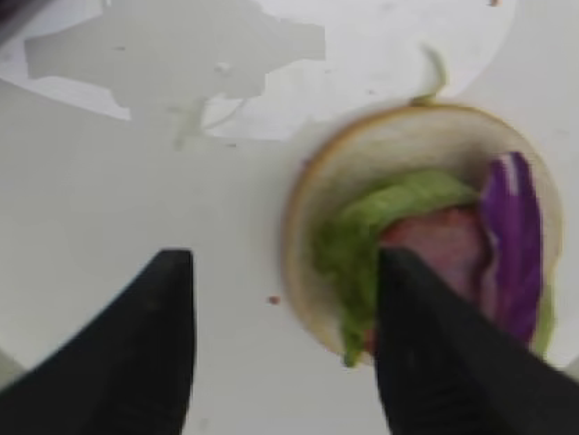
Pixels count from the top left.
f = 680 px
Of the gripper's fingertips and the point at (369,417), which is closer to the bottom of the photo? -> The point at (369,417) is nearer the bottom of the photo than the gripper's fingertips.
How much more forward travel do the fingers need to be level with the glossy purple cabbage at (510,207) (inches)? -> Estimated 2.8 in.
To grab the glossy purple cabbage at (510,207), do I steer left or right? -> right
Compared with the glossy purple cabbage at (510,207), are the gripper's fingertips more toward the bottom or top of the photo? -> The gripper's fingertips are nearer the bottom of the photo than the glossy purple cabbage at (510,207).
